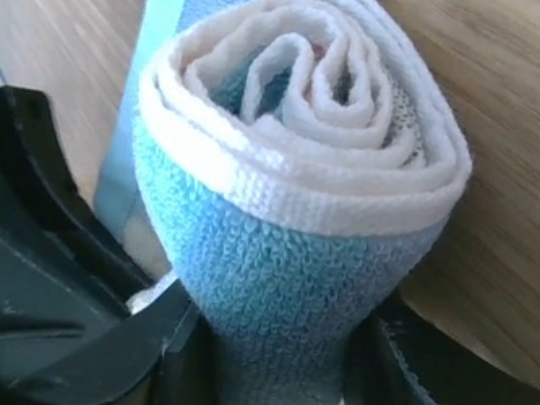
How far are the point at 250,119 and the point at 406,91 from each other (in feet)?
0.106

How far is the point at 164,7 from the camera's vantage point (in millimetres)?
150

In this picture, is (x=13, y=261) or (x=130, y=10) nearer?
(x=13, y=261)

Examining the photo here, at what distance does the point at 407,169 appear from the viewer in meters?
0.098

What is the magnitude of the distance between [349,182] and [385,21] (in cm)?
5.5

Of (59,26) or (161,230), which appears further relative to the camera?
(59,26)

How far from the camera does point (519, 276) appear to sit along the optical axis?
0.116 metres

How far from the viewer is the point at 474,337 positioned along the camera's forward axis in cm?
12.9

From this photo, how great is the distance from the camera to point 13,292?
0.186 m

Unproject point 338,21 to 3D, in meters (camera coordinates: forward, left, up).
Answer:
(0.113, -0.012, 0.032)

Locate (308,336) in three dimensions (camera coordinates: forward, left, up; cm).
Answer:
(10.1, -0.6, -2.1)

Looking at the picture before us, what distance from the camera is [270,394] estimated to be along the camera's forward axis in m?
0.114

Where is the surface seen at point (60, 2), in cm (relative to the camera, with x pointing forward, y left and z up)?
(33.5, 10.9, 10.5)

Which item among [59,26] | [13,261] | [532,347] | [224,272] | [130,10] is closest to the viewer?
[224,272]

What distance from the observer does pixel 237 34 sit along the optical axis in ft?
0.348

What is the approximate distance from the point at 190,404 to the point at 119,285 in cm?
10.1

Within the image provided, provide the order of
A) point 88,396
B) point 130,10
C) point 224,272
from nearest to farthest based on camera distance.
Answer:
point 88,396, point 224,272, point 130,10

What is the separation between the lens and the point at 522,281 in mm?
116

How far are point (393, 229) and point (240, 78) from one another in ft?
0.119

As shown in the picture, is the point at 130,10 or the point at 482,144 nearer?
the point at 482,144

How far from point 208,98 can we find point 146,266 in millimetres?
111

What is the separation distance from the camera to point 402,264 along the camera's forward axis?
3.78 inches

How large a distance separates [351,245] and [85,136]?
0.276 metres
